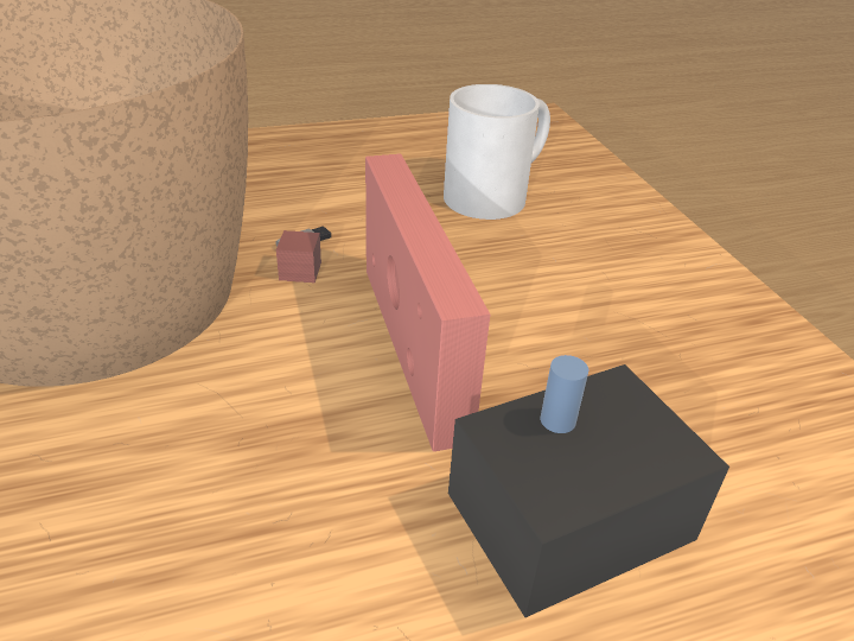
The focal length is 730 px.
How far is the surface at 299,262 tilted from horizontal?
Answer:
90 deg
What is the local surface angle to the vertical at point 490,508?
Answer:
0 deg
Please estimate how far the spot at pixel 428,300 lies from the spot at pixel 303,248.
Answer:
168 millimeters
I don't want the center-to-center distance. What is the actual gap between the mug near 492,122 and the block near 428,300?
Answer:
95 millimeters
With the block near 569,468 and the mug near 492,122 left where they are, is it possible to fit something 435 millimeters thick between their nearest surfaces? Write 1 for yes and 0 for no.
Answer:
0
